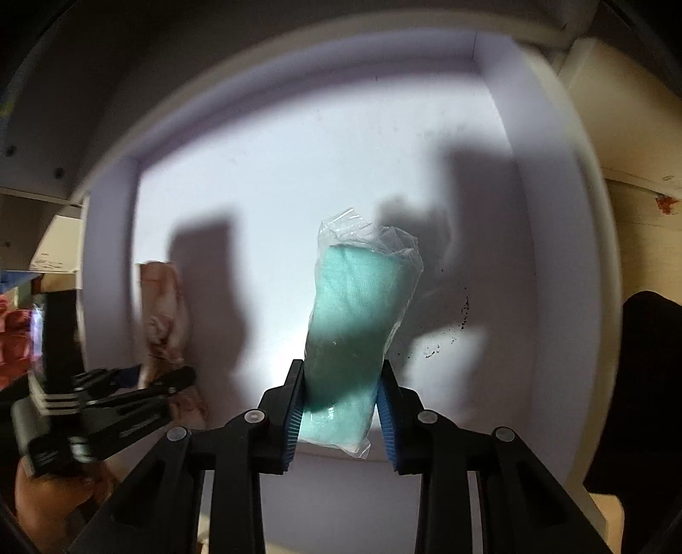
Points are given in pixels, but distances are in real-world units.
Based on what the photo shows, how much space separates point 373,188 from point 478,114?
12.2 centimetres

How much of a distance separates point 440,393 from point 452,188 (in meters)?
0.15

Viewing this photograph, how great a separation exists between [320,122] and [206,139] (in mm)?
145

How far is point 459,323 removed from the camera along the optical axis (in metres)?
0.17

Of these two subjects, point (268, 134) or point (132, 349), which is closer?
point (268, 134)

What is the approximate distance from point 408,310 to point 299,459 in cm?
16.6

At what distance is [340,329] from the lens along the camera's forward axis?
0.10m

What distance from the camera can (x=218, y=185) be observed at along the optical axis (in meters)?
0.23

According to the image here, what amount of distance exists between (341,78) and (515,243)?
221 millimetres

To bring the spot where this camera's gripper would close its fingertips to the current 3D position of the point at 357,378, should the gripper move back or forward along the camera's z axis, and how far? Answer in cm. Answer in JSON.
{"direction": "back", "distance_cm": 2.4}

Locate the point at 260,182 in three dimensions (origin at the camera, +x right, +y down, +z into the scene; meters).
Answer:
(-0.073, -0.103, 0.216)

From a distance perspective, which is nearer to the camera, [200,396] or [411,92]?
[411,92]

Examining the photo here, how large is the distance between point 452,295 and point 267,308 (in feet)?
0.48

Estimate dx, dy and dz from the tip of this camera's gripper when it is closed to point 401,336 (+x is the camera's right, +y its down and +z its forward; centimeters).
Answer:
(4.4, -0.6, 5.7)

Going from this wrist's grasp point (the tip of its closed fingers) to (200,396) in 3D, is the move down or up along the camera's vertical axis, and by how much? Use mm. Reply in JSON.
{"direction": "down", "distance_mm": 74}

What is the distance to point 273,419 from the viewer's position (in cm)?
7.8

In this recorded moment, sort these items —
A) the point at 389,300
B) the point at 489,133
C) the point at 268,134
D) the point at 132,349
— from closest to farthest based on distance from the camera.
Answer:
the point at 389,300, the point at 489,133, the point at 268,134, the point at 132,349

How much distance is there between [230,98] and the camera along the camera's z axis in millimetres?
221

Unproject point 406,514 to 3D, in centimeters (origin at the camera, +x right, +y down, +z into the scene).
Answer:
(4.7, 15.4, 13.1)

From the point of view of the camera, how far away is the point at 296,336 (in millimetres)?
208

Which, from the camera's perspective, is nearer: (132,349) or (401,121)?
(401,121)

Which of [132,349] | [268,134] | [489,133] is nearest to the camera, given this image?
[489,133]

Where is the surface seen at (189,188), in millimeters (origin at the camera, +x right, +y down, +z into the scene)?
(-170, -120, 243)

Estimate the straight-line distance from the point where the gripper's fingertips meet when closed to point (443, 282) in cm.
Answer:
9.8

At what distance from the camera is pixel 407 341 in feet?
0.61

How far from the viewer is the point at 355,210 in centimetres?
19.3

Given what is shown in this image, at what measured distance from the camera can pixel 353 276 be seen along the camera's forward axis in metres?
0.10
